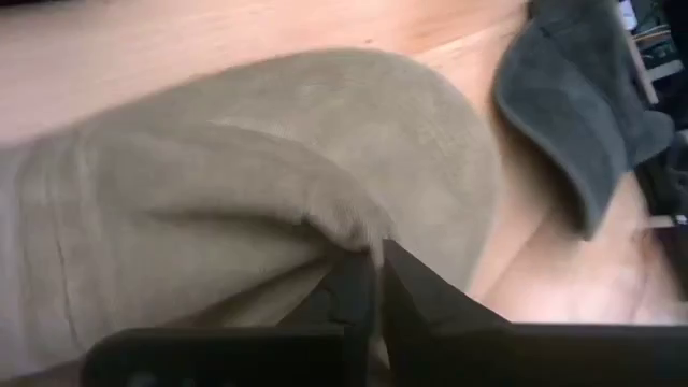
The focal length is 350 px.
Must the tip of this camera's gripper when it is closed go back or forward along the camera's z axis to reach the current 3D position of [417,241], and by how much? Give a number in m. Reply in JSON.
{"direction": "forward", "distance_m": 0.049}

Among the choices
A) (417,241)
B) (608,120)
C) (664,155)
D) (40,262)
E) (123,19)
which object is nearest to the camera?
(40,262)

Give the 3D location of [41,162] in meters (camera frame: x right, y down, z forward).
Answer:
(-0.082, -0.009, 0.094)

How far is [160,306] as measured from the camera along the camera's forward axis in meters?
0.10

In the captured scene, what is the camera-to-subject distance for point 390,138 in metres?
0.16

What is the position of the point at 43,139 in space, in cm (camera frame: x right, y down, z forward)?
(-8.4, -1.6, 9.8)

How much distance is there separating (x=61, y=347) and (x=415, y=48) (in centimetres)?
20.6

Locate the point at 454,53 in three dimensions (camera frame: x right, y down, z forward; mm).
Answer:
(73, -92, 223)

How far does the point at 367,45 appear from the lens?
0.18 m

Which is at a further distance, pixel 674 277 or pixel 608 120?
pixel 674 277

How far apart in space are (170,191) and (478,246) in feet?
0.50

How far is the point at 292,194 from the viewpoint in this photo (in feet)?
0.38

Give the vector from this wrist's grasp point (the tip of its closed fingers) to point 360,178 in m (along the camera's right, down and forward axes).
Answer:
(-0.002, -0.026, 0.037)

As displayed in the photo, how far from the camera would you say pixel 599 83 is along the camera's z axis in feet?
0.80

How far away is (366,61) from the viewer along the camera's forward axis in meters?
0.16

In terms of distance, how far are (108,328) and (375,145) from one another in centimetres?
11.6

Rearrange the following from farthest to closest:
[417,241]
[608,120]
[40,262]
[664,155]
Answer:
[664,155]
[608,120]
[417,241]
[40,262]

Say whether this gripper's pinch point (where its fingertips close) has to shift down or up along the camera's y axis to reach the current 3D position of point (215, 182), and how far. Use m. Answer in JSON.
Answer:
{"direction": "up", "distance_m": 0.023}

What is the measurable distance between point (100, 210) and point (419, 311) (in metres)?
0.09

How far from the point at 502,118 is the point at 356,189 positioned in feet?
0.51

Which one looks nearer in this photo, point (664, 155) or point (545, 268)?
point (545, 268)

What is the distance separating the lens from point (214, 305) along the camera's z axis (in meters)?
0.11

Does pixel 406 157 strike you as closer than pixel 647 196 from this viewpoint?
Yes

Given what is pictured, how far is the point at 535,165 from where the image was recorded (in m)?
0.25

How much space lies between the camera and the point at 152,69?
120mm

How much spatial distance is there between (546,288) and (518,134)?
4.24 inches

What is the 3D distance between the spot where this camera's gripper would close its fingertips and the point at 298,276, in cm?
2.8
